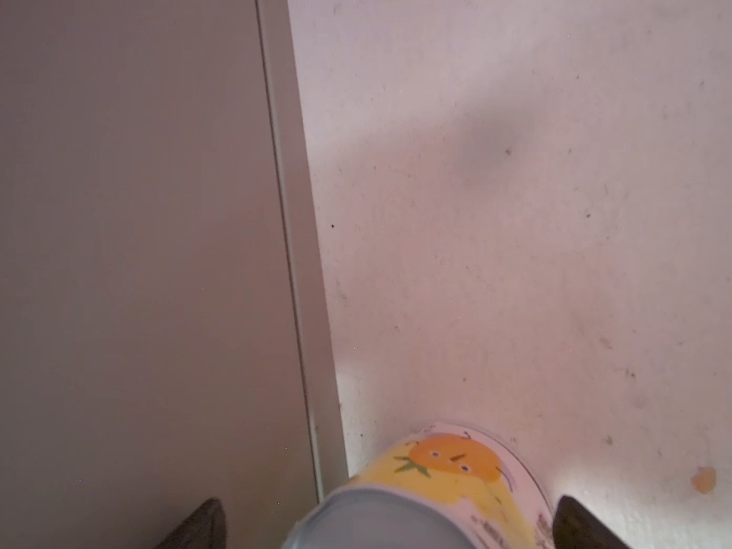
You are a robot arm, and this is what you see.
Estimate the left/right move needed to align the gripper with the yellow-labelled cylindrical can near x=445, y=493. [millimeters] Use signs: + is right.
17
